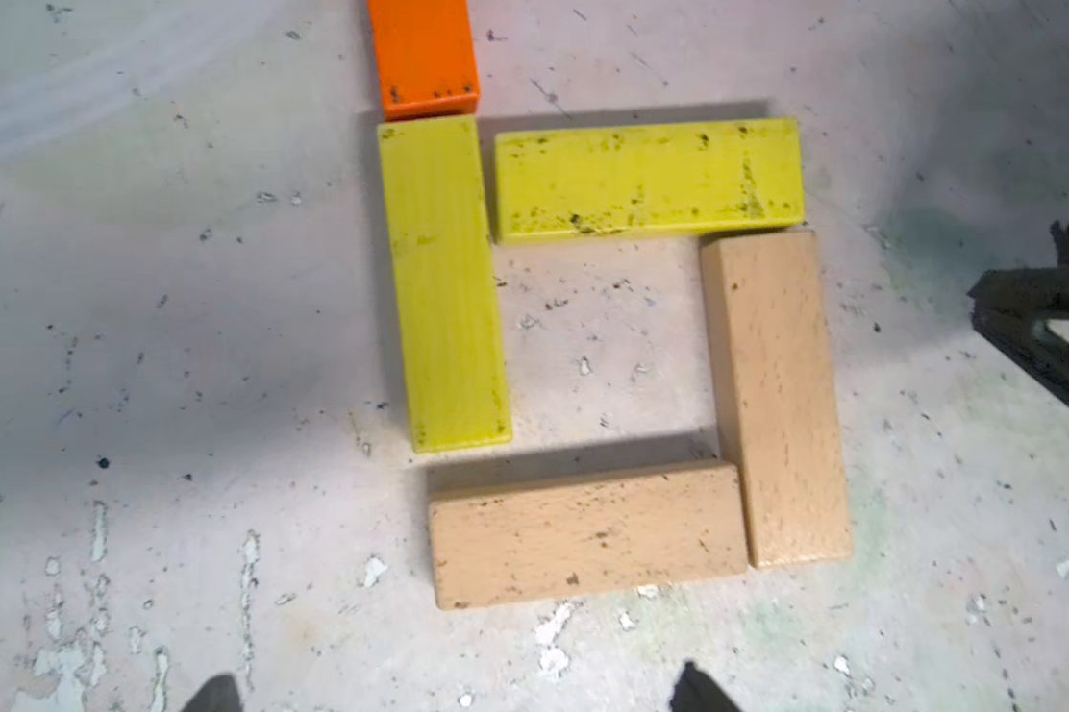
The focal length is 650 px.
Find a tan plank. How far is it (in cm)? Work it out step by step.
Location: (760, 275)
Endpoints: (718, 405), (833, 392)
Apparent size = √((833 − 718)² + (405 − 392)²) = 116 px
True size ≈ 3.2 cm
Depth = focal length × true size / apparent size = 650 × 3.2 / 116 = 17.9 cm
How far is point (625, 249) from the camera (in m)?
0.199
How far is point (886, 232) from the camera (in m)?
0.202
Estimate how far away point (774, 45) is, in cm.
20.3
